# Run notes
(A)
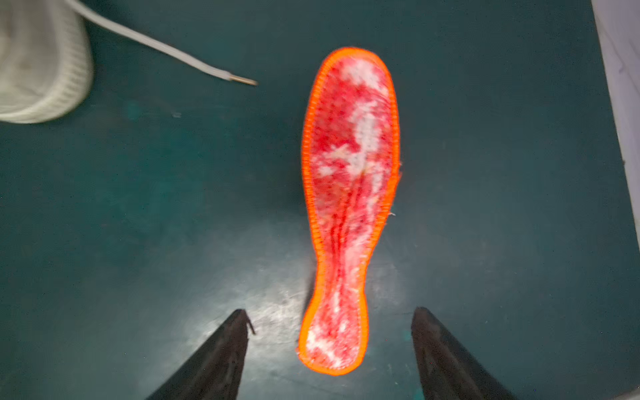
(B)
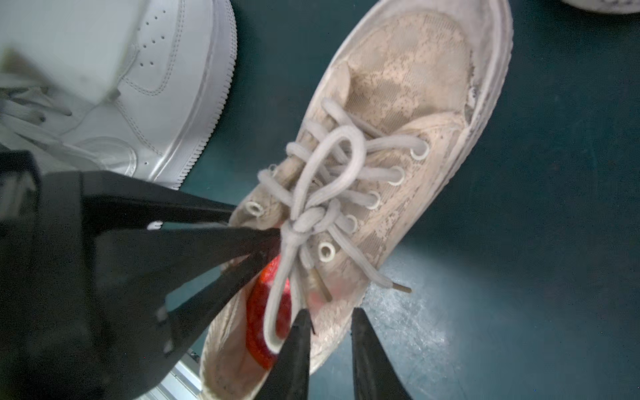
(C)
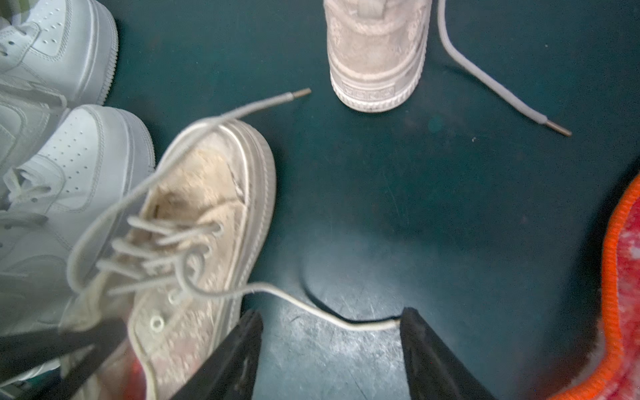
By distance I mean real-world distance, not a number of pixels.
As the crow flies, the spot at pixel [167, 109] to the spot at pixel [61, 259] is 18cm.
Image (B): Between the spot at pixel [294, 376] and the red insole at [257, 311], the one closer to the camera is the spot at pixel [294, 376].
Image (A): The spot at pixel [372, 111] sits 17cm from the camera.
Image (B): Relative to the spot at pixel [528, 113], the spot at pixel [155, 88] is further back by 4cm.
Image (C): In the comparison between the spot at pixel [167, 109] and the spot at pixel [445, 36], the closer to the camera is the spot at pixel [445, 36].
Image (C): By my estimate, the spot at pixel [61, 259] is 21cm from the camera.
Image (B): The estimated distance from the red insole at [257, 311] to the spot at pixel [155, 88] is 17cm.
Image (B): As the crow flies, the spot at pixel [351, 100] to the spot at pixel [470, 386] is 19cm.
